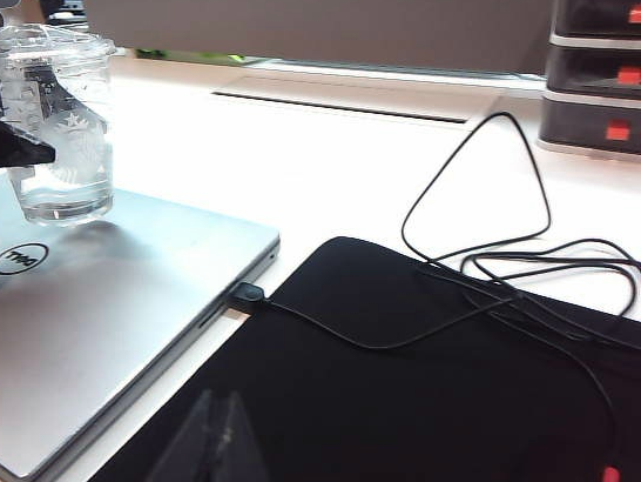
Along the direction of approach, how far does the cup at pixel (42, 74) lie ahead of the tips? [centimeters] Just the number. 26.4
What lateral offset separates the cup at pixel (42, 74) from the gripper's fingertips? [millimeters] 140 left
